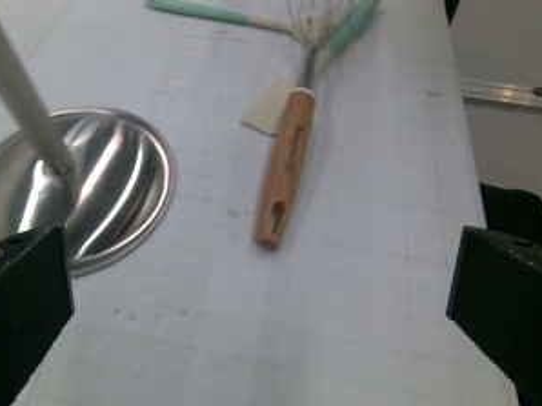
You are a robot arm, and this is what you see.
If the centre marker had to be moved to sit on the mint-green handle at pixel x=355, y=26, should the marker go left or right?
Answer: Right.
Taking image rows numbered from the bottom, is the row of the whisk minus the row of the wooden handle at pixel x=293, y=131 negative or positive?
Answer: Positive.
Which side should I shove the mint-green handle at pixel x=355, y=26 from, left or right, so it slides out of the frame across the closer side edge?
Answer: Left.
